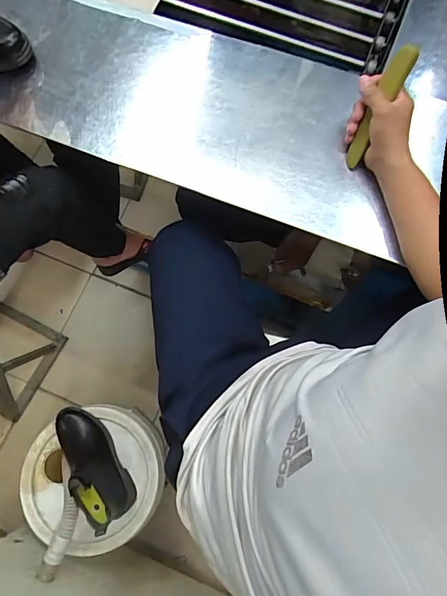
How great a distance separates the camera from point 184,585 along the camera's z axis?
100.7 centimetres

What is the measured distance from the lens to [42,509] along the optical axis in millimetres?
880

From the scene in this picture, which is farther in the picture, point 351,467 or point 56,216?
point 56,216

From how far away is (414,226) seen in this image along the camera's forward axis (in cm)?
58.8

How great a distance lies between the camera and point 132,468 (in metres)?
0.922

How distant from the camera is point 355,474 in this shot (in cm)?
20.4

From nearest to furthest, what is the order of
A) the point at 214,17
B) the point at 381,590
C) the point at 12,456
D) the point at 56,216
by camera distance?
1. the point at 381,590
2. the point at 56,216
3. the point at 214,17
4. the point at 12,456

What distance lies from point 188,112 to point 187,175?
0.124 metres

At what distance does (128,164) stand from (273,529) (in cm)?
56.4

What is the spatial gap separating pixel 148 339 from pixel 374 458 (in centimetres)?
117.9

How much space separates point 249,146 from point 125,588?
3.063ft

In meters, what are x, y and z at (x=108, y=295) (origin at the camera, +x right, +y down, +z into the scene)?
(-0.375, -0.009, 1.344)

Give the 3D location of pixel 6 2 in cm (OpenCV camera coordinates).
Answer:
(-38.3, -52.1, 72.5)

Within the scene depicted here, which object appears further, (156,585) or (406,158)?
(156,585)

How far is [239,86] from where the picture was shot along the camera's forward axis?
683 mm

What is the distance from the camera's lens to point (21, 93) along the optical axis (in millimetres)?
731

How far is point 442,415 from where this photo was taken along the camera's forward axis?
7.83 inches

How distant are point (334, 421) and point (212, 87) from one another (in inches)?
24.30

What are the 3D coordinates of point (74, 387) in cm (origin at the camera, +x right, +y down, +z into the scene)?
(-46.5, 27.9, 127.8)

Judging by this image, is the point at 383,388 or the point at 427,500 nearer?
the point at 427,500

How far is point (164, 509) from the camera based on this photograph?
1.162 meters

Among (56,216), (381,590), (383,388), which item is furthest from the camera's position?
(56,216)

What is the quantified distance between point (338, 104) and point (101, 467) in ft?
2.605
